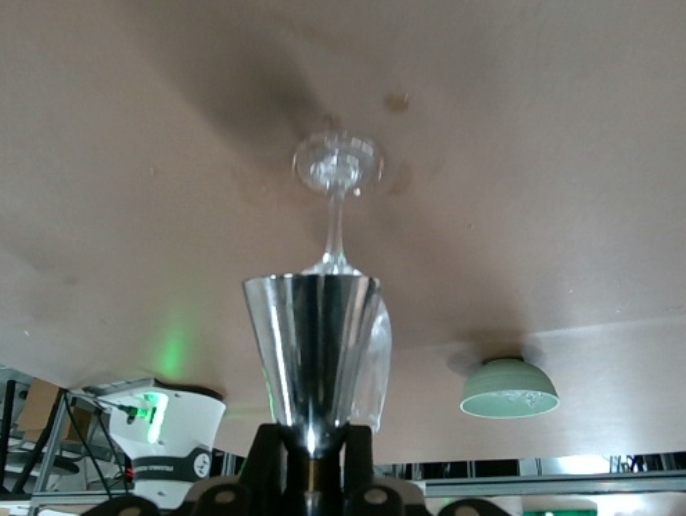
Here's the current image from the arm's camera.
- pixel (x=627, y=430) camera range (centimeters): 105
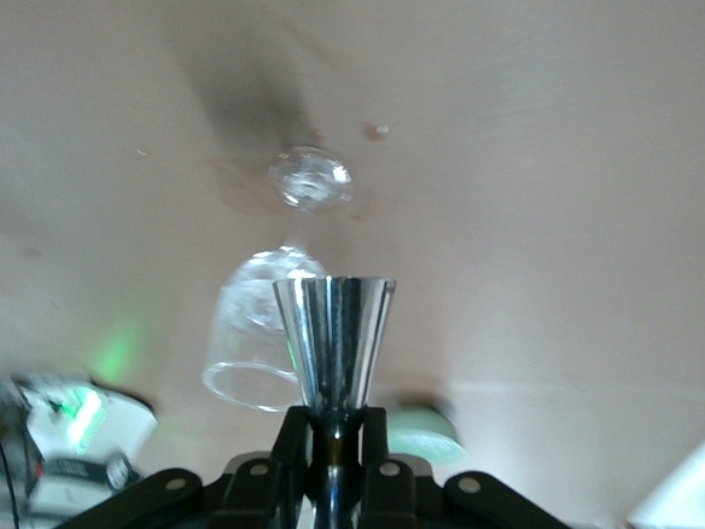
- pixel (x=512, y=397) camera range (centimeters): 67
